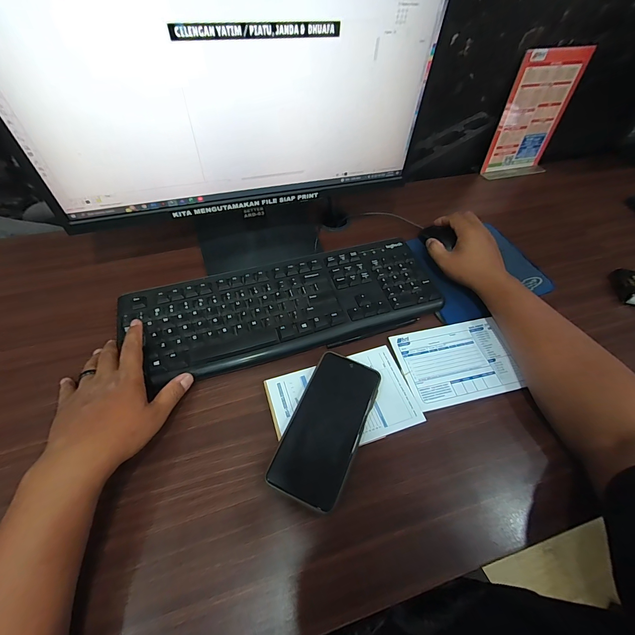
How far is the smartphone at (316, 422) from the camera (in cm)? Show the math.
Opposite edges: (355, 361), (296, 500)
Physical size parallel to the image plane: about 17.0 cm
Apparent size = sqrt((355 - 296)^2 + (500 - 361)^2) = 151 px
Focal length: about 320 px
Distance from the camera = focal length * physical size / apparent size = 320 * 17.0 / 151 = 36.0 cm
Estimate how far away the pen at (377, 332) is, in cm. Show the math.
Opposite edges: (327, 346), (419, 319)
Physical size parallel to the image plane: about 13.3 cm
Apparent size = sqrt((419 - 327)^2 + (346 - 319)^2) = 96 px
Distance from the camera = focal length * physical size / apparent size = 320 * 13.3 / 96 = 44.3 cm
